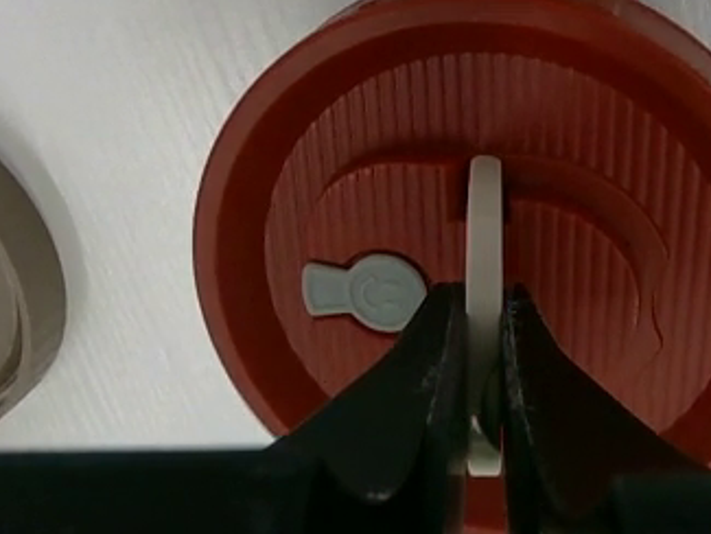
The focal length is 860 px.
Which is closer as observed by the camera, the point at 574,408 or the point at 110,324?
the point at 574,408

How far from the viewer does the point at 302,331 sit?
17.2cm

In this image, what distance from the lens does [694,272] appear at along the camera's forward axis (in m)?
0.141

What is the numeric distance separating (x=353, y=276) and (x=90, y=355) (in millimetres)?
162

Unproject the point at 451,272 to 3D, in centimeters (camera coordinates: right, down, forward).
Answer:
(1.7, 0.1, 15.1)

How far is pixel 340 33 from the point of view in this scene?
0.139 metres

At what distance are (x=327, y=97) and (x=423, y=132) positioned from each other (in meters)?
0.018

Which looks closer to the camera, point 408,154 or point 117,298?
point 408,154

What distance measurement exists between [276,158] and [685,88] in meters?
0.073

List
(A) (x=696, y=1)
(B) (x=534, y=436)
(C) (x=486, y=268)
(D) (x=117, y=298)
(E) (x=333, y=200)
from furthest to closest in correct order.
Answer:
(D) (x=117, y=298)
(A) (x=696, y=1)
(E) (x=333, y=200)
(C) (x=486, y=268)
(B) (x=534, y=436)

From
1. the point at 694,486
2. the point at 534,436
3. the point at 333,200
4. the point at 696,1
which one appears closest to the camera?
the point at 694,486

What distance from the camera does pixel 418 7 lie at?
0.440 feet

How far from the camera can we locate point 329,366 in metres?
0.173

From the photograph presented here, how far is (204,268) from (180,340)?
117 millimetres

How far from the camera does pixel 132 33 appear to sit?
237mm

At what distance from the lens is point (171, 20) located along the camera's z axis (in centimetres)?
23.2

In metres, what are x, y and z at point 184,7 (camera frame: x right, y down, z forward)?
(-0.045, -0.069, 0.229)

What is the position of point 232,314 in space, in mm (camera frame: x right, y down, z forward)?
(-23, 9, 170)

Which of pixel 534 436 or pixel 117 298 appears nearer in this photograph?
pixel 534 436

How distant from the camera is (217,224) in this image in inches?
6.37

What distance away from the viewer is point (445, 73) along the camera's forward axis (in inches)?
5.46

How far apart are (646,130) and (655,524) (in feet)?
0.367

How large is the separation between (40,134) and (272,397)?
0.131 metres
